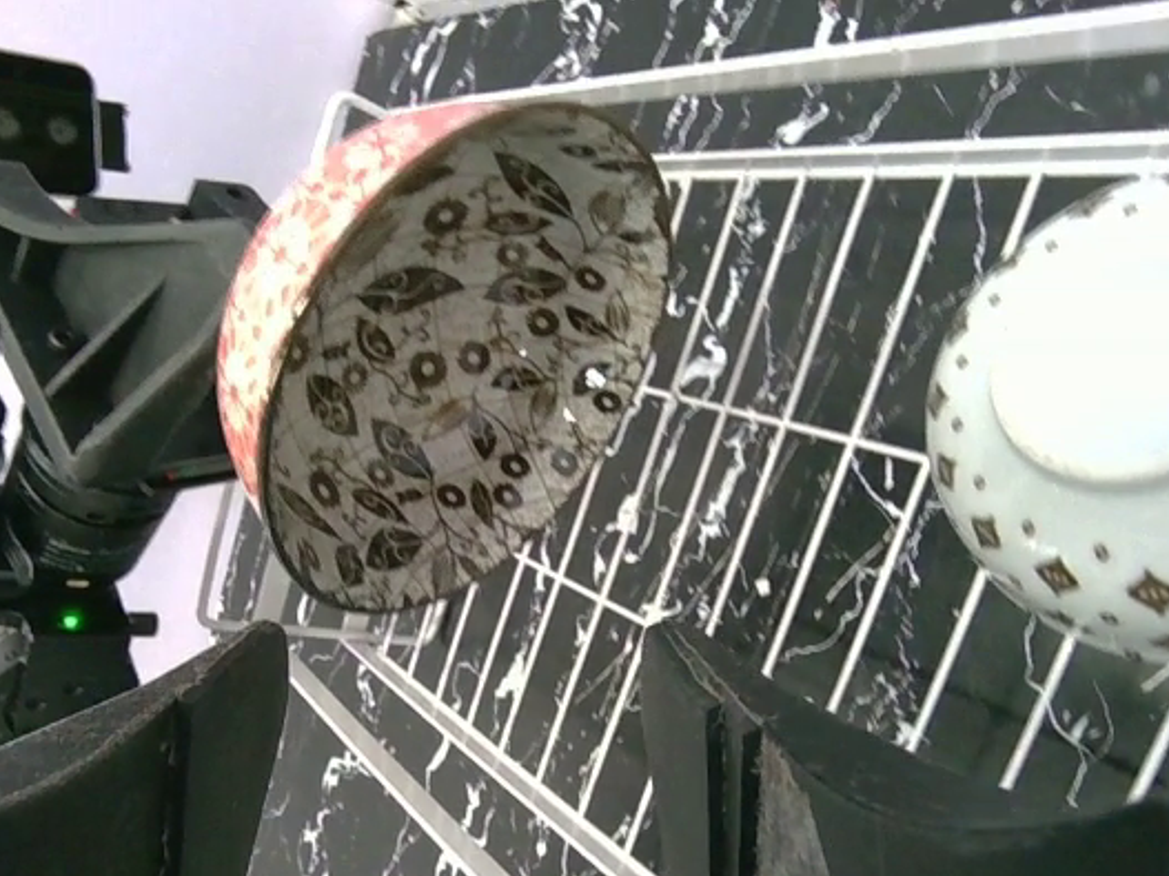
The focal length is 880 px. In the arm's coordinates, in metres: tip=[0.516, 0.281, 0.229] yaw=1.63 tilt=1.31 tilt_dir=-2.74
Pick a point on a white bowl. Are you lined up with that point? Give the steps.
White bowl: pixel (1074, 389)
Spot straight below the gripper: (979, 692)
Gap right in the picture ~ 0.069 m
Gap up in the picture ~ 0.051 m
Picture right, in the arm's axes = (cos(yaw), sin(yaw)) = (cos(1.63), sin(1.63)) = (-0.059, 0.998)
Picture up, in the arm's axes = (-sin(yaw), cos(yaw)) = (-0.998, -0.059)
Move = gap right * picture right + gap up * picture up = 0.069 * (-0.059, 0.998) + 0.051 * (-0.998, -0.059) = (-0.055, 0.066) m
New position = tip + move = (0.516, 0.281) + (-0.055, 0.066) = (0.461, 0.347) m
Distance to move = sqrt((-0.055)**2 + 0.066**2) = 0.086 m
Lined up (within 0.02 m)? 0.086 >= 0.02, so no
